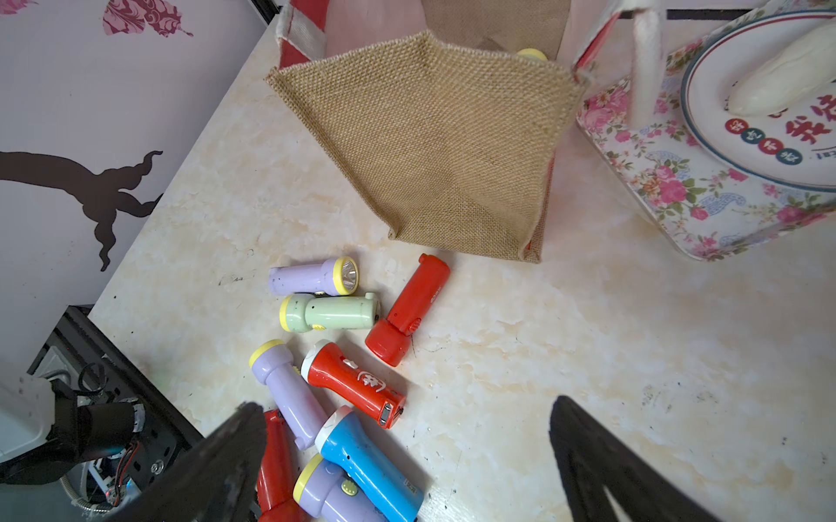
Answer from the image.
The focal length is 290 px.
[request] Which side of the image is free of the plate at (x=753, y=147), left or right?
[reply] Left.
[request] Suppose the robot wants the floral tray at (x=721, y=211) to leave its view as fast as possible. Should it rotate the camera right or left?
[reply] Left.
[request] If a gradient fades the image to black at its top edge, which of the red flashlight at (x=387, y=341) or the blue flashlight at (x=344, y=444) would be dimmed more?
[reply] The red flashlight.
[request] Would telling the robot to swing its gripper leftward in the camera frame send it toward it or away from it, with respect to the blue flashlight at (x=344, y=444)?
[reply] Toward it.
